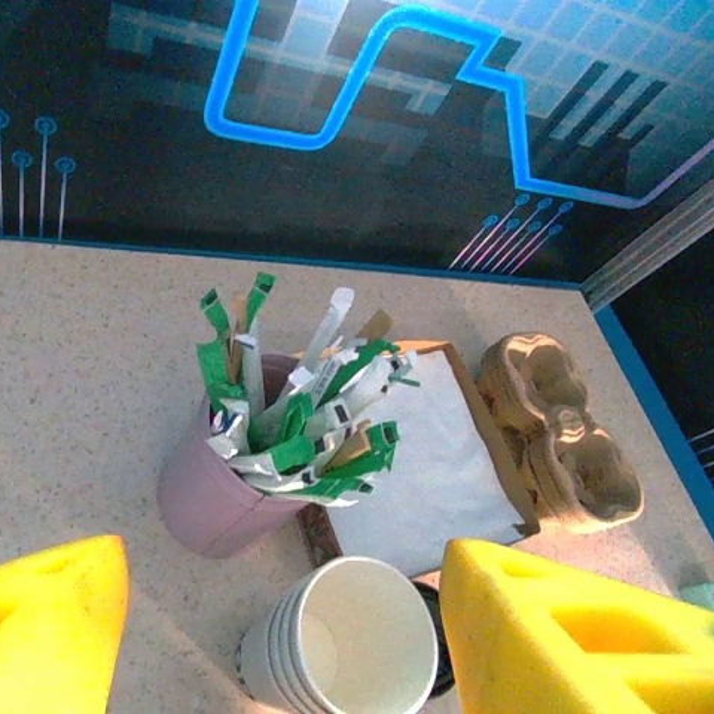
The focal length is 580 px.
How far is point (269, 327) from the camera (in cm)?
61.9
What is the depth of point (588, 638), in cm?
7.1
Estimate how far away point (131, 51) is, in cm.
44.8
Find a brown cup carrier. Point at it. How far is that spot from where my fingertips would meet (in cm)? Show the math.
Where the fingertips would meet: pixel (282, 568), depth ~ 9.3 cm
Brown cup carrier: pixel (580, 482), depth ~ 60.6 cm
Ahead = object depth - fingertip depth = 60.6 - 9.3 = 51.3 cm
Right of the fingertips ~ 32.1 cm
Down from the fingertips ~ 9.9 cm
Total distance = sqrt(ahead**2 + right**2 + down**2) = sqrt(51.3**2 + 32.1**2 + 9.9**2) = 61.3 cm
